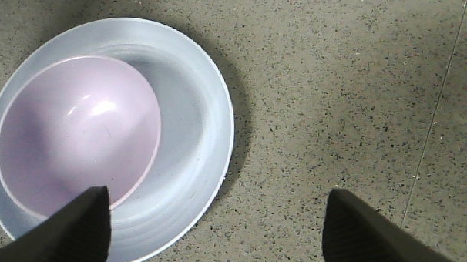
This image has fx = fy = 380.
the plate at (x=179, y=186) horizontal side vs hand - left
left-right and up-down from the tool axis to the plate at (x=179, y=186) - 35 millimetres left, 102 millimetres down
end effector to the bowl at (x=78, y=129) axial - 224 millimetres
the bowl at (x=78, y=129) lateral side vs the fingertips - left
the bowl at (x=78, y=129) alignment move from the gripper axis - 129 millimetres left, 65 millimetres down
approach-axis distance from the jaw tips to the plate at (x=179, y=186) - 183 millimetres
